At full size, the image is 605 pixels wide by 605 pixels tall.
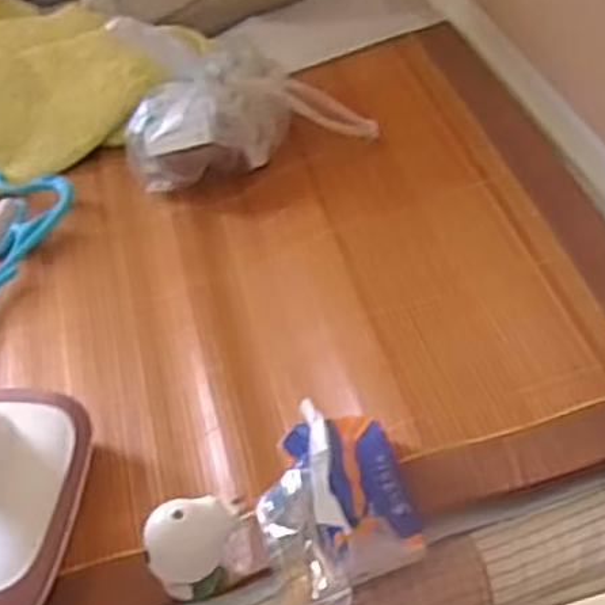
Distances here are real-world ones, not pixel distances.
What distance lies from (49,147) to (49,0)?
21.82 inches

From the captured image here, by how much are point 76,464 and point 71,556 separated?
8.4 cm

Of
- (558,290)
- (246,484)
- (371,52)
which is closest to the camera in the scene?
(246,484)

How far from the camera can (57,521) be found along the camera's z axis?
721mm

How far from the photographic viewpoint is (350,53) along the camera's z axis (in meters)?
1.28

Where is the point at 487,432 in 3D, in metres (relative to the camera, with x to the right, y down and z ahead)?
(0.162, 0.113, 0.739)

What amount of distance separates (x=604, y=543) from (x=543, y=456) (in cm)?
8.7

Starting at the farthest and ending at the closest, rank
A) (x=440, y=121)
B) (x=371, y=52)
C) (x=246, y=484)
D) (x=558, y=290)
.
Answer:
(x=371, y=52), (x=440, y=121), (x=558, y=290), (x=246, y=484)

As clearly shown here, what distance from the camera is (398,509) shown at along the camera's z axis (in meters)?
0.68

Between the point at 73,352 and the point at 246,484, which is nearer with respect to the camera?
the point at 246,484

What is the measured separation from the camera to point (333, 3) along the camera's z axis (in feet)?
4.86

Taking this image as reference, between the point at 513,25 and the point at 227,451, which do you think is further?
the point at 513,25

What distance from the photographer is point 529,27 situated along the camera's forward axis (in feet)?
3.68

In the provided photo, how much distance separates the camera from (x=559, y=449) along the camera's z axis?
71.6 cm

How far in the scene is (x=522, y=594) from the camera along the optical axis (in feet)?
2.15

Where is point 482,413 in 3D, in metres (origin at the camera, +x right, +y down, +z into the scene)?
(0.160, 0.099, 0.756)

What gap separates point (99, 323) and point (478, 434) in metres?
0.45

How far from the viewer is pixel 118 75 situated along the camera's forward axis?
49.61 inches

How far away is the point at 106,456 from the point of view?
2.637 feet

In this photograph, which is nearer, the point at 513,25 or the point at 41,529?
the point at 41,529

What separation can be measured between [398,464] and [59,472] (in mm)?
296

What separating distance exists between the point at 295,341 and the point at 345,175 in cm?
28.2

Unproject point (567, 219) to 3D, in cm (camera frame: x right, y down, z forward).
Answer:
(28.2, -8.6, 93.0)
